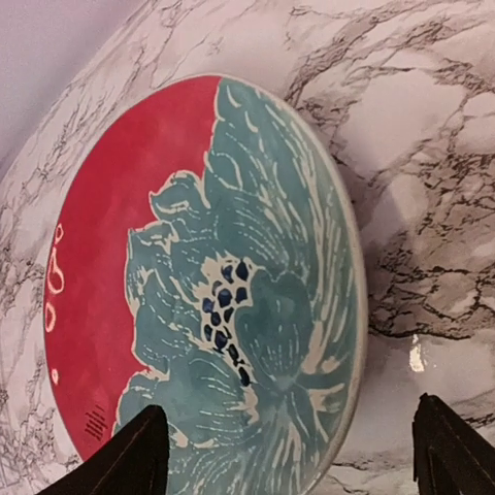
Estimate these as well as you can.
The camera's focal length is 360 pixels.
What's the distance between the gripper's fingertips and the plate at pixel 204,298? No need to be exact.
8 cm

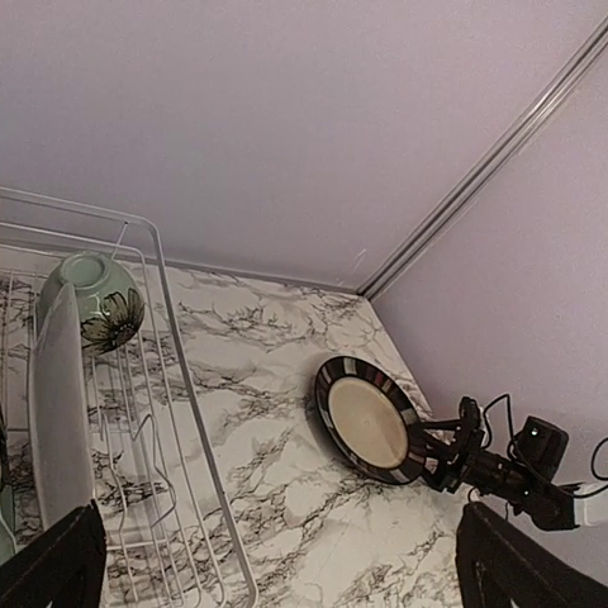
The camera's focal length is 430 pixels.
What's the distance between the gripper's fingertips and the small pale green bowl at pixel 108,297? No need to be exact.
35 cm

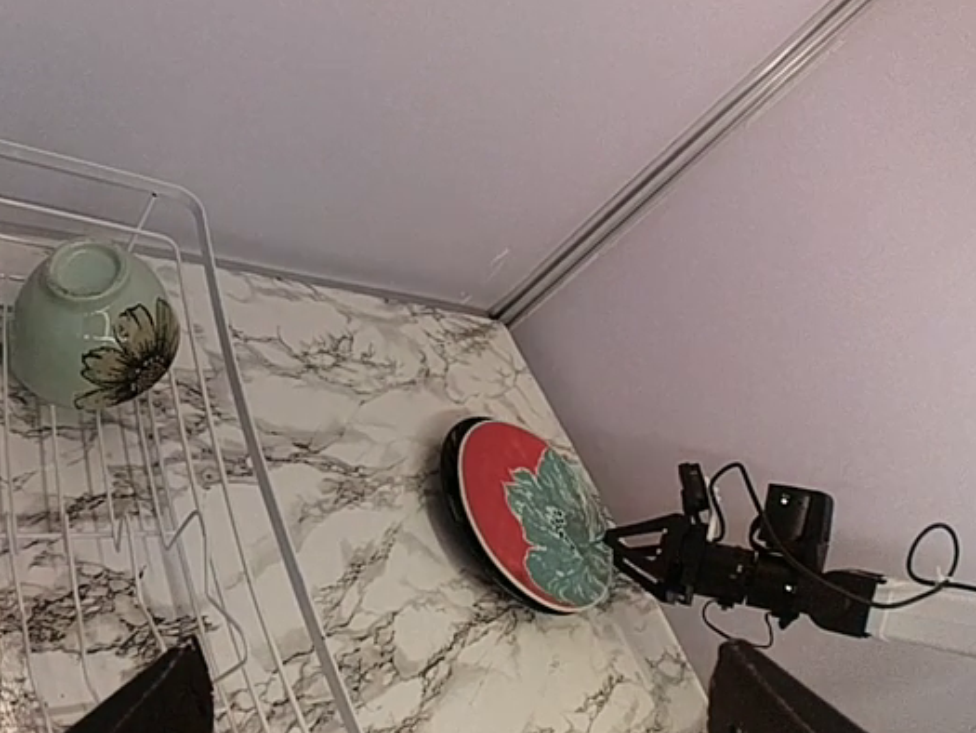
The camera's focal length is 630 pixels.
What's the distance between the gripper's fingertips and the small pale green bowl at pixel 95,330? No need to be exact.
32 cm

